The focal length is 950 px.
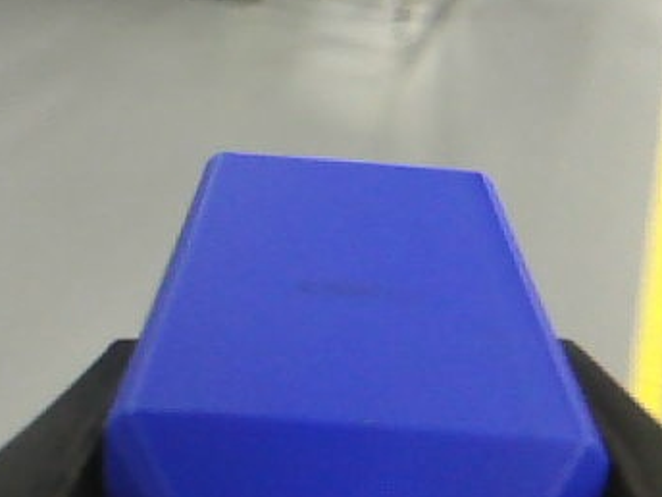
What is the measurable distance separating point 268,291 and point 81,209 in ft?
5.968

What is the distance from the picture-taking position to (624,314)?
1752mm

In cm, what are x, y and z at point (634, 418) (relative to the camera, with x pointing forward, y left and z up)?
(10.2, -3.2, -1.8)

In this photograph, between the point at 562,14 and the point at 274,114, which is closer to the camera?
the point at 274,114

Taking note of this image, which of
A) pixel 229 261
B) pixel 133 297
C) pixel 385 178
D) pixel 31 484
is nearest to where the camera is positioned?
pixel 31 484

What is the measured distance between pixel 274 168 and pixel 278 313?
4.8 cm

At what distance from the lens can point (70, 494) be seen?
0.275ft

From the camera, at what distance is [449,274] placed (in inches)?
4.66

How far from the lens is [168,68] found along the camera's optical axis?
2410 mm

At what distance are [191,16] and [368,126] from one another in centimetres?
76.3

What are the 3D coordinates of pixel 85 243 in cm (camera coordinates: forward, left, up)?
(177.5, 45.2, 1.0)

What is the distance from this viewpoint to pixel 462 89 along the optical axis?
244.8 cm

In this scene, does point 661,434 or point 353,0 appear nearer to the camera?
point 661,434

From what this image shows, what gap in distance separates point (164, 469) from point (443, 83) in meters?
2.444

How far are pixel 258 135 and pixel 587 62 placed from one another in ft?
3.424

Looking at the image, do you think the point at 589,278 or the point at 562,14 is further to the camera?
the point at 562,14

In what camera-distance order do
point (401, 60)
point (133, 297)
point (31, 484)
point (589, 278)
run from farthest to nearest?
1. point (401, 60)
2. point (589, 278)
3. point (133, 297)
4. point (31, 484)

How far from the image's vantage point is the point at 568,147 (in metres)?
2.238

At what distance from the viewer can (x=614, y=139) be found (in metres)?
2.292

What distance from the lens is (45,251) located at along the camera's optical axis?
1749mm

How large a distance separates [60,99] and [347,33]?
863mm

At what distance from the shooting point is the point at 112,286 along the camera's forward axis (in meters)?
1.688

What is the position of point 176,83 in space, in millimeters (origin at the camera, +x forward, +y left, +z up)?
(2345, 384, 409)
